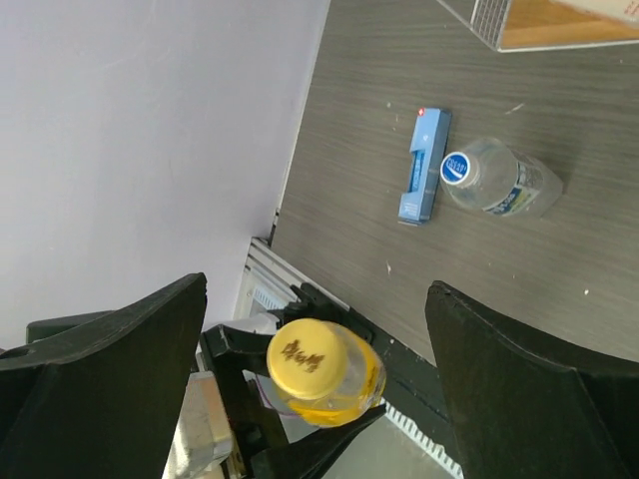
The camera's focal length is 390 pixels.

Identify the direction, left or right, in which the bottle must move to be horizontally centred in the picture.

Left

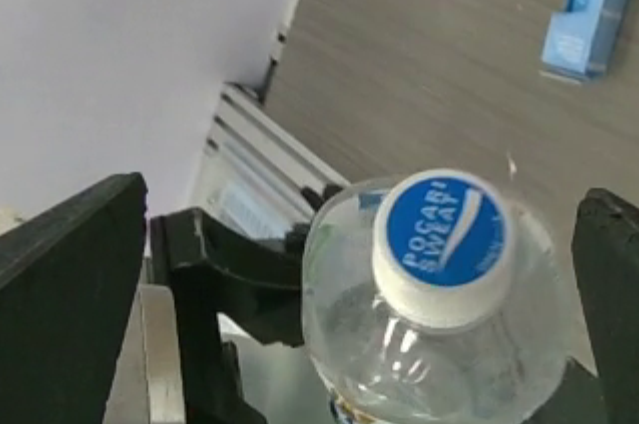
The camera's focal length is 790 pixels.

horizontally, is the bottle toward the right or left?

Right

